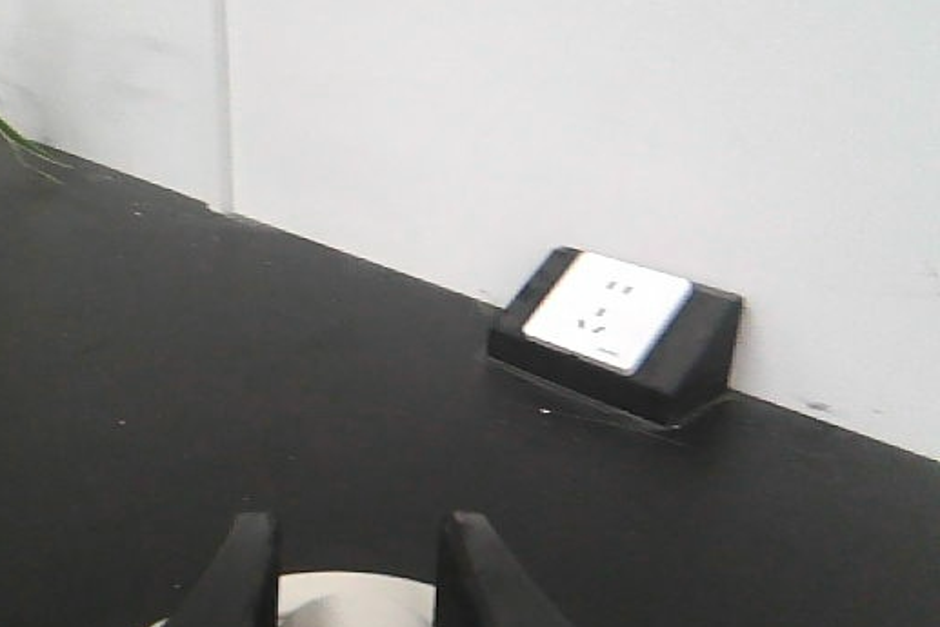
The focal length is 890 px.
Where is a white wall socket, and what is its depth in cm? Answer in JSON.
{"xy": [610, 308], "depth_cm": 63.0}
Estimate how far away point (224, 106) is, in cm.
95.5
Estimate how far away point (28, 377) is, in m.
0.619
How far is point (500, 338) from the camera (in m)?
0.659
